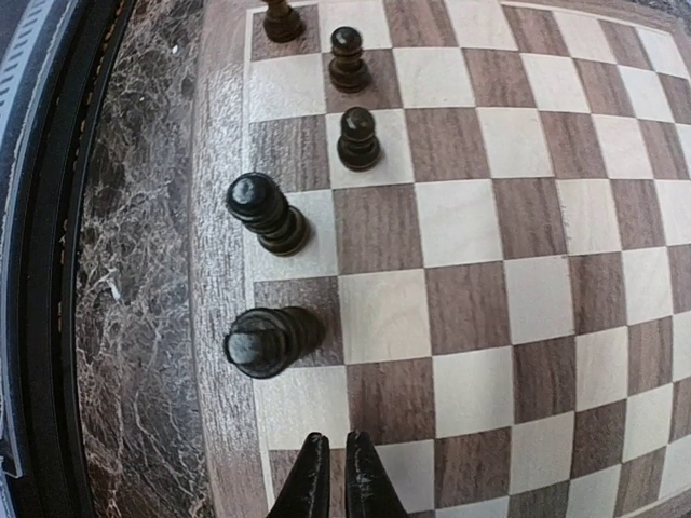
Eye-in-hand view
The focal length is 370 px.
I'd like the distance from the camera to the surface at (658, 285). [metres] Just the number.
0.117
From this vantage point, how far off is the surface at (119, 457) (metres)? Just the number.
0.145
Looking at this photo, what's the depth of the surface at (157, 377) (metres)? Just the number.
0.149
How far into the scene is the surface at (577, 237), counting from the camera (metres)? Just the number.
0.122
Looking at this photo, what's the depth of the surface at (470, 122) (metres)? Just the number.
0.130
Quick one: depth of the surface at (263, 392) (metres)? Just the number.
0.123
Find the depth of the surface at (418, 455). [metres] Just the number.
0.117
